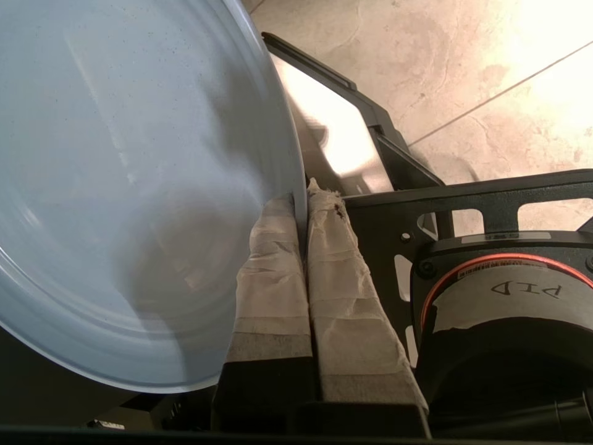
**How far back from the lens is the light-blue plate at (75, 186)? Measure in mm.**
The camera is 180mm from the light-blue plate at (75, 186).

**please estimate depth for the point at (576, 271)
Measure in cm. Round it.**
Approximately 17cm.

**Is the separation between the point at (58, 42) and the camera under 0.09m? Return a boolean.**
false

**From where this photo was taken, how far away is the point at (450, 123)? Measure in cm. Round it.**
The camera is 68cm from the point at (450, 123).

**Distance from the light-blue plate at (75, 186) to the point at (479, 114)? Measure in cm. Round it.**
Somewhere around 64cm.

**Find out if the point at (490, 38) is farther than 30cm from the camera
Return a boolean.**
true

